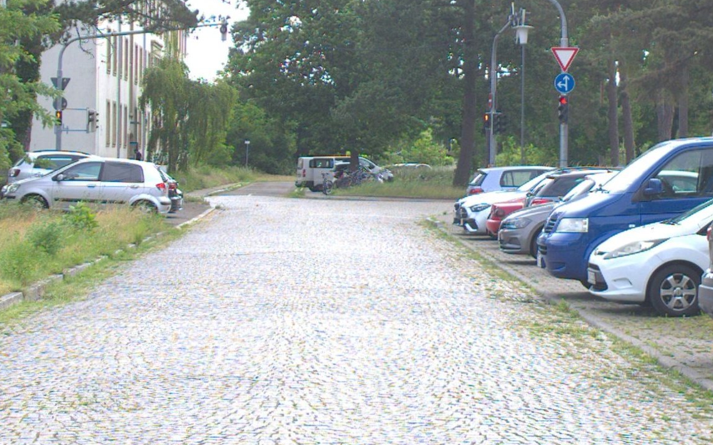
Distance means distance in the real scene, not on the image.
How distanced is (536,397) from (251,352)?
130 inches

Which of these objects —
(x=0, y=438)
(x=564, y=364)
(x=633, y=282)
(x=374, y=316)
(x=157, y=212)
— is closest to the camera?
(x=0, y=438)

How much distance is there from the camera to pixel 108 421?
12.5 metres

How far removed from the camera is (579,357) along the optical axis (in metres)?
17.6

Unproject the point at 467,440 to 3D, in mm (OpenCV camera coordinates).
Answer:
(614, 1197, 11887)

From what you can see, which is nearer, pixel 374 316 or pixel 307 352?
pixel 307 352

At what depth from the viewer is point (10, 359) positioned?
16.4 m

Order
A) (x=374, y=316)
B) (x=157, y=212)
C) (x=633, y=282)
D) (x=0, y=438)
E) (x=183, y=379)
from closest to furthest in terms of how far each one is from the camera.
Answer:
(x=0, y=438) → (x=183, y=379) → (x=374, y=316) → (x=633, y=282) → (x=157, y=212)

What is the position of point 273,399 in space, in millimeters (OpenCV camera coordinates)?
(-528, 1121, 13730)

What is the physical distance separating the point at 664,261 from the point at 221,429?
11.4 meters

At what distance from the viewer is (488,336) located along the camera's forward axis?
19074 mm

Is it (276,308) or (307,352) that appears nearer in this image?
(307,352)

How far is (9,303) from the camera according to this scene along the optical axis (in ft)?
71.4

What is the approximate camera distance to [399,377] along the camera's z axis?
15.0 metres

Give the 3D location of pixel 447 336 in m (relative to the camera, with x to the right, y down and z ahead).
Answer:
(0.79, 0.99, 18.79)

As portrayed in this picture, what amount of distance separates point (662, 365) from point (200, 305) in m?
6.26

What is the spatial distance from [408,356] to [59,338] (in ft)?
11.3

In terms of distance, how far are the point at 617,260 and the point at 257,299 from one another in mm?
3913

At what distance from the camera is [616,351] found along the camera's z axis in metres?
18.9

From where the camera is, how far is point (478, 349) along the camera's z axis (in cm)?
1748

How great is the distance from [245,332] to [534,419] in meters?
6.34

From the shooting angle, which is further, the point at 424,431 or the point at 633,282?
the point at 633,282

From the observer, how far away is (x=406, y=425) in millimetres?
12479
